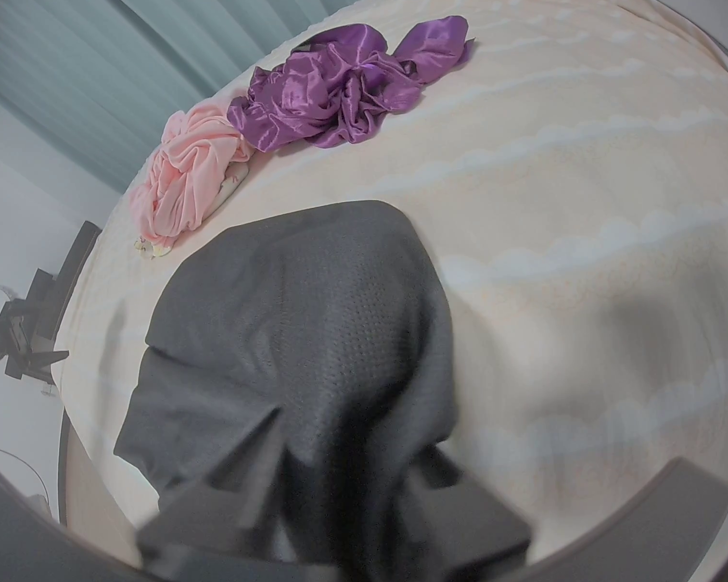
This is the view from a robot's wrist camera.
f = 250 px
From the camera's viewpoint, the closer of the spot at pixel (x=502, y=173) and the spot at pixel (x=531, y=430) is the spot at pixel (x=531, y=430).
From the camera's viewpoint, the closer of the spot at pixel (x=146, y=192) and the spot at pixel (x=104, y=217) is the spot at pixel (x=146, y=192).
From the camera's viewpoint, the closer of the spot at pixel (x=191, y=227) and the spot at pixel (x=134, y=97) is the spot at pixel (x=191, y=227).
The real-world distance between the spot at pixel (x=502, y=173) and the spot at pixel (x=531, y=430) is approximately 133 mm.
